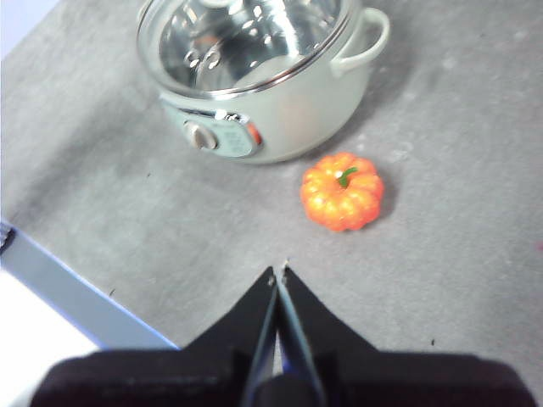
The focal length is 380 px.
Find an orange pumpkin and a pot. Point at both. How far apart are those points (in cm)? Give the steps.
Orange pumpkin: pixel (342, 190), depth ≈ 37.3 cm
Pot: pixel (243, 75), depth ≈ 54.1 cm
Offset across the image ≈ 20.1 cm
Depth offset = 54.1 - 37.3 = 16.8 cm
Total distance = √(offset across the image² + depth offset²) = √(20.1² + 16.8²) = 26.2 cm
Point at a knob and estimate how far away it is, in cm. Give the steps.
Location: (200, 136)
Opposite edges: (183, 126), (216, 147)
Size in the image = √((216 - 183)² + (147 - 126)²) = 39 px
Physical size ≈ 4.0 cm
Distance = focal length × physical size / size in the image = 380 × 4.0 / 39 = 39.0 cm
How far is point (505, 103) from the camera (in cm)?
42.4
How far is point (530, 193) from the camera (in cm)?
37.5
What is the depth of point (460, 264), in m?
0.363
